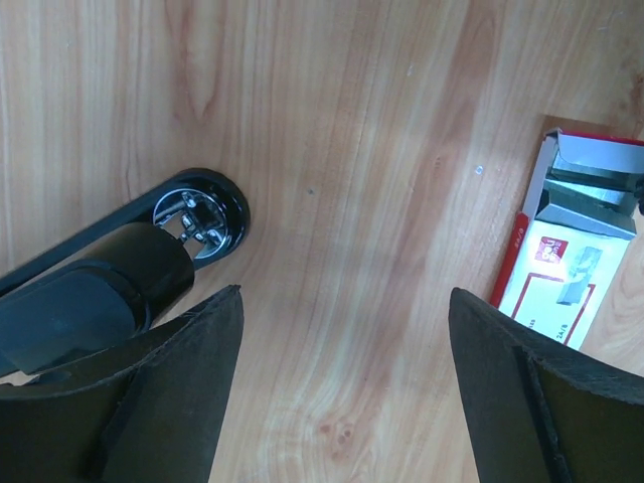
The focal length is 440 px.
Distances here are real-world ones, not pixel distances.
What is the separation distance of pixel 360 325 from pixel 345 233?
4.4cm

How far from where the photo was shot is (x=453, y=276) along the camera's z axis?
0.179 m

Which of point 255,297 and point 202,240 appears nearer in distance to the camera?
point 202,240

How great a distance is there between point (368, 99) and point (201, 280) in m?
0.102

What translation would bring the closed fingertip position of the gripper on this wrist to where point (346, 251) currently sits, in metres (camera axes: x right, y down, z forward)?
(0.002, -0.015, 0.030)

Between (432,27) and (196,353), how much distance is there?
12.6 centimetres

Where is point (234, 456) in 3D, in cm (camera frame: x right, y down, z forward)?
(-4.6, 11.3, 23.0)

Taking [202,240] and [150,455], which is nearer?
[150,455]

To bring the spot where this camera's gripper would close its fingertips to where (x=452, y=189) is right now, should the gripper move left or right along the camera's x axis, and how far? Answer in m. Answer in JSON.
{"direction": "right", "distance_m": 0.042}

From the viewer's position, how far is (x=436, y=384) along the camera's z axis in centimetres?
20.1

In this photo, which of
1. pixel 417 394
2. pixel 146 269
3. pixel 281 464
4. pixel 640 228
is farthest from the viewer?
pixel 281 464

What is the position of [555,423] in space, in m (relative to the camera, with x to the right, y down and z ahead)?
(0.040, 0.031, 0.071)

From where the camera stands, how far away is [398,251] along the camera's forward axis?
0.581ft

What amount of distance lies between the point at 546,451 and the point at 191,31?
15.9 cm

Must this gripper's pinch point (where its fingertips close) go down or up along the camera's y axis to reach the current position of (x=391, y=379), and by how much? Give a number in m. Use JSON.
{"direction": "down", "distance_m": 0.046}

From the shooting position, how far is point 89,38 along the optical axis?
0.157m

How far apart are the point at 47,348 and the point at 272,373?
10.0 cm

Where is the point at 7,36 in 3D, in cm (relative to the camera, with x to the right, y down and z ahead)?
(-11.0, -7.2, 15.9)

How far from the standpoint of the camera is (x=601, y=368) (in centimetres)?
7.9

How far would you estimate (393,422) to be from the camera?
0.212m

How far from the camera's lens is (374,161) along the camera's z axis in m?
0.164

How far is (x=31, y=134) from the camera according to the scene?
0.565 feet

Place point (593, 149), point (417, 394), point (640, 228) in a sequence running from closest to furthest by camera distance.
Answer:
point (593, 149)
point (640, 228)
point (417, 394)

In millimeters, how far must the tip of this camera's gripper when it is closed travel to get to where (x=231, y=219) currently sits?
55

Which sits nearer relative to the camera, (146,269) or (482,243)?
(146,269)

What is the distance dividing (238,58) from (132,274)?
85mm

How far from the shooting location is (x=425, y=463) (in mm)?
221
